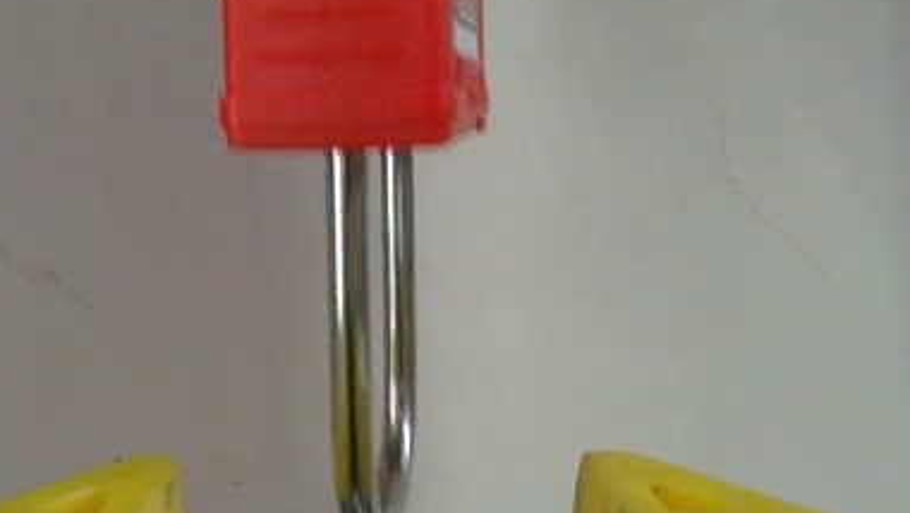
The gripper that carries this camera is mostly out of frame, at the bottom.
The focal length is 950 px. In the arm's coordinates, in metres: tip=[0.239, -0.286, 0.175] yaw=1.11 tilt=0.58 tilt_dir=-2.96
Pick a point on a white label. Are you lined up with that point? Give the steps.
White label: pixel (460, 17)
Spot straight below the gripper: (604, 293)
Offset right in the picture ≈ 0.010 m, ignoring height (the point only appears left of the landing spot because of the viewpoint)
Offset up in the picture ≈ 0.046 m
Picture right, in the arm's axes = (cos(yaw), sin(yaw)) = (cos(1.11), sin(1.11)) = (0.445, 0.896)
Picture up, in the arm's axes = (-sin(yaw), cos(yaw)) = (-0.896, 0.445)
Move = offset right · picture right + offset up · picture up = 0.010 · (0.445, 0.896) + 0.046 · (-0.896, 0.445) = (-0.037, 0.029) m
Goal = tip + move = (0.239, -0.286) + (-0.037, 0.029) = (0.202, -0.257) m
Length of the move = √((-0.037)² + 0.029²) = 0.047 m
Lined up (within 0.02 m)? 0.047 ≥ 0.02, so no
